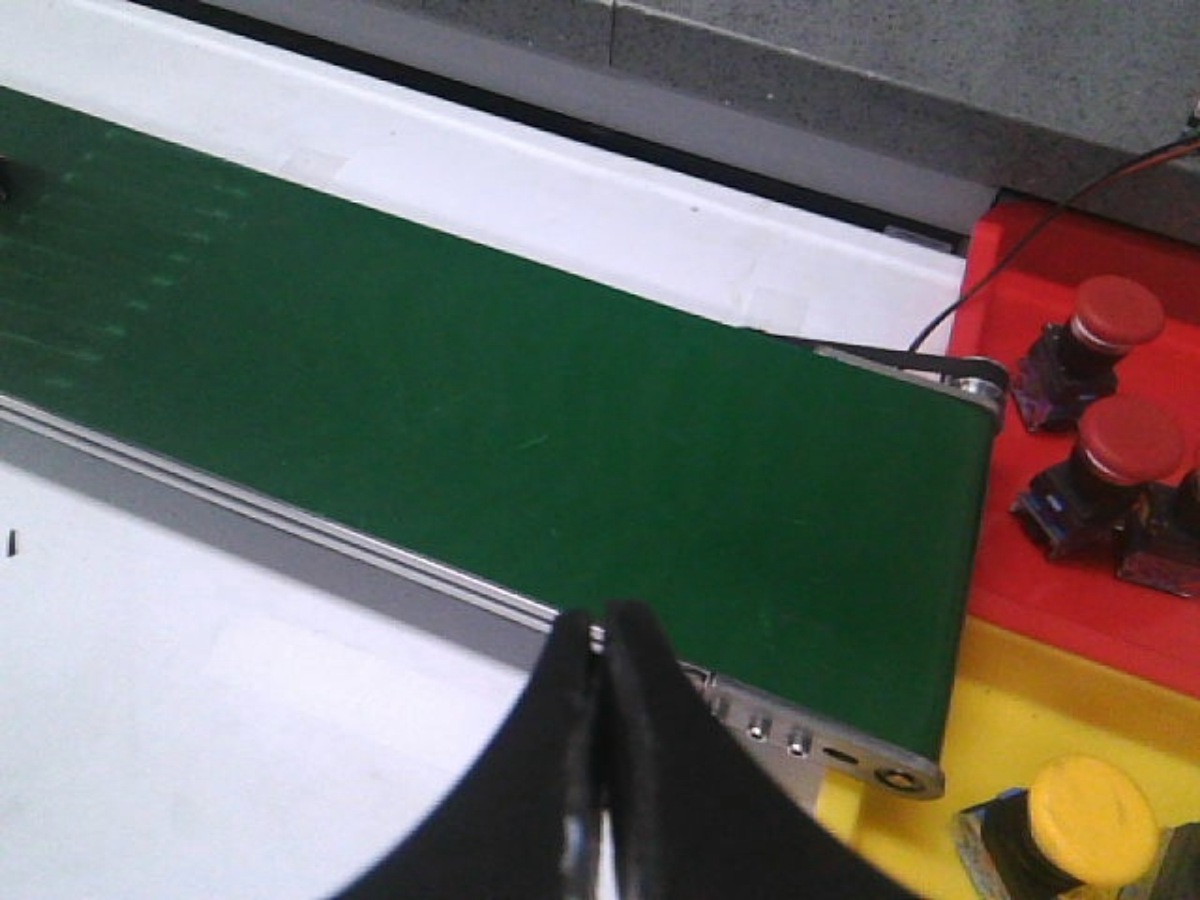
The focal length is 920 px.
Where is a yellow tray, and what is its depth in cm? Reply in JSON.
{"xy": [1032, 704], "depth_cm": 37.3}
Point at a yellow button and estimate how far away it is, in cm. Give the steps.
Position in the image: (1094, 825)
Opposite edges: (1051, 862), (1132, 781)
Span in the image = √((1132 − 1051)² + (862 − 781)²) = 115 px
Actual span ≈ 3.6 cm
Distance from the camera = focal length × actual span / span in the image = 920 × 3.6 / 115 = 28.8 cm
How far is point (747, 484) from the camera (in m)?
0.347
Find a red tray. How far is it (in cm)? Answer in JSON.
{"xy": [1073, 604], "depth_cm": 40.0}
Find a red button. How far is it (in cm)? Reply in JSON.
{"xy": [1131, 439], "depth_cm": 35.8}
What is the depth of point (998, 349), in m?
0.482
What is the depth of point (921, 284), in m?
0.507
